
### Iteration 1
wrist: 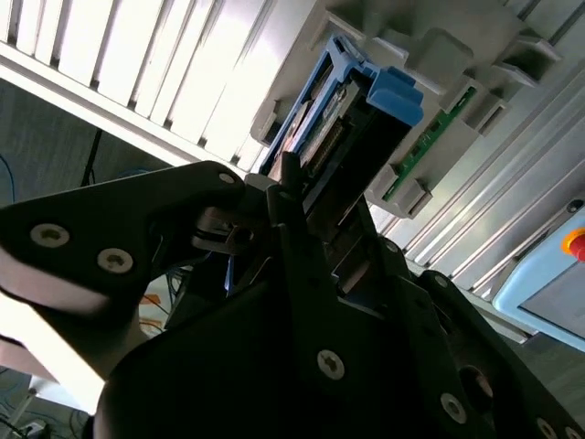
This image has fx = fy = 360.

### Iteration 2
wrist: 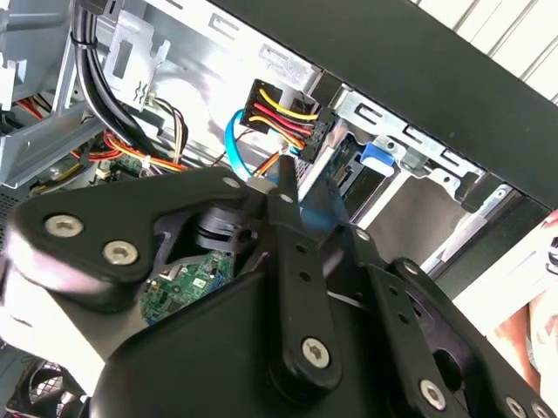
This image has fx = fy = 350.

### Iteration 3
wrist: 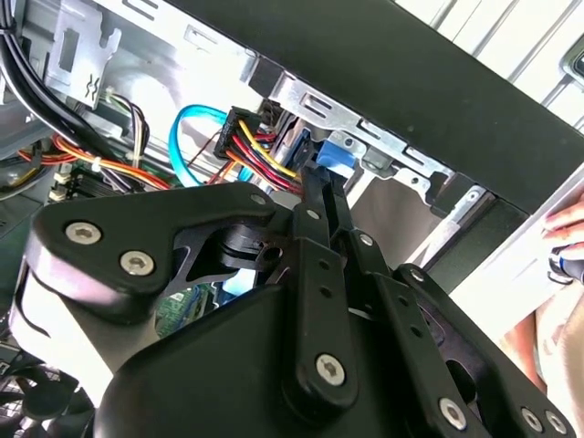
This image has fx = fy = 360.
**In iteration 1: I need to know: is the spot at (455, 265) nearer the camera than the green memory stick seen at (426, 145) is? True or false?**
false

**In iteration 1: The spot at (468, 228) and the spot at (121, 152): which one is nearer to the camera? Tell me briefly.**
Going with the spot at (468, 228).

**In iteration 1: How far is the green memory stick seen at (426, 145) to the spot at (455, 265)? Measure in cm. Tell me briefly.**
It's about 19.1 centimetres.

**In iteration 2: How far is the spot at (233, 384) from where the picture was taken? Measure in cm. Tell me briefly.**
The camera is 5.9 centimetres from the spot at (233, 384).

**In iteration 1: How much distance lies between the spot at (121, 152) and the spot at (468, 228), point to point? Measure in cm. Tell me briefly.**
About 120.1 centimetres, straight-line.

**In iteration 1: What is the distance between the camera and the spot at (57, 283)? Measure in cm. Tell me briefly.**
About 6.3 centimetres from the camera.

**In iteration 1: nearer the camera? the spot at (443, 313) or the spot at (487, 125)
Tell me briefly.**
The spot at (443, 313), it seems.

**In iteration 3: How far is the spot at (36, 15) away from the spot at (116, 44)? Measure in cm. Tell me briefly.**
My estimate is 9.3 centimetres.

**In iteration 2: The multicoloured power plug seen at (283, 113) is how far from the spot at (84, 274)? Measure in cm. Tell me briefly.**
I'd say 11.6 centimetres.

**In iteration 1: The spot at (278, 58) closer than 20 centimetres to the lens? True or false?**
false

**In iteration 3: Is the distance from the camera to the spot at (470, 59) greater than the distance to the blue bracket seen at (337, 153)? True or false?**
false

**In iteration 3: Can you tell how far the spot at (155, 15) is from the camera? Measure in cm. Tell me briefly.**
That's 12.1 centimetres.

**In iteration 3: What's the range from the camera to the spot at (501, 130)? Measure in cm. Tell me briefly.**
Roughly 13.5 centimetres.

